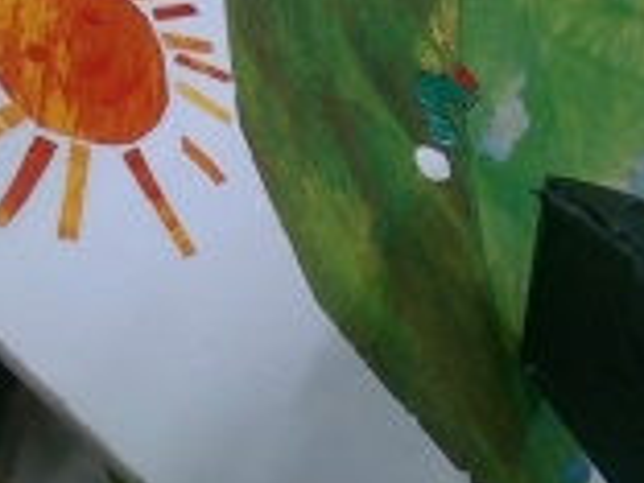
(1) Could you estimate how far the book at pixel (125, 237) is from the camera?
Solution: 8.2 centimetres.
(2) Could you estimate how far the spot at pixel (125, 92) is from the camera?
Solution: 8.8 centimetres.
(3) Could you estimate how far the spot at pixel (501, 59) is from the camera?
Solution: 13.7 centimetres.
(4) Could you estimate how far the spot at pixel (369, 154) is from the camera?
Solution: 10.0 centimetres.
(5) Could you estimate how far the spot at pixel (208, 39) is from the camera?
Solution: 9.5 centimetres.
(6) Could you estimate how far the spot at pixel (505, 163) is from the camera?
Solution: 12.7 centimetres.
